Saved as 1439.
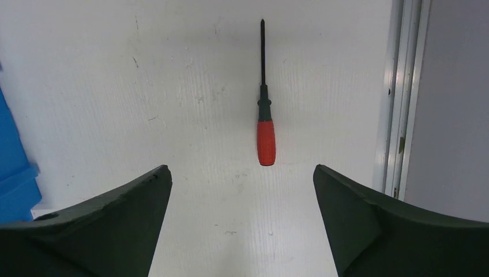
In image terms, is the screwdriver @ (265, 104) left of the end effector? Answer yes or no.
no

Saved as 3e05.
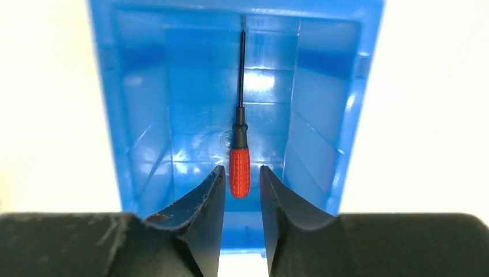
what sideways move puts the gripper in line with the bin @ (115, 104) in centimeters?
left by 7.1 cm

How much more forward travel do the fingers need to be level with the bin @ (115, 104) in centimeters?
2.1 cm

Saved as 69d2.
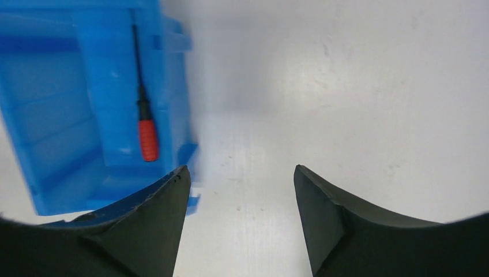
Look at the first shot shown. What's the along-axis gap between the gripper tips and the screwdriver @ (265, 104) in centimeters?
13.6 cm

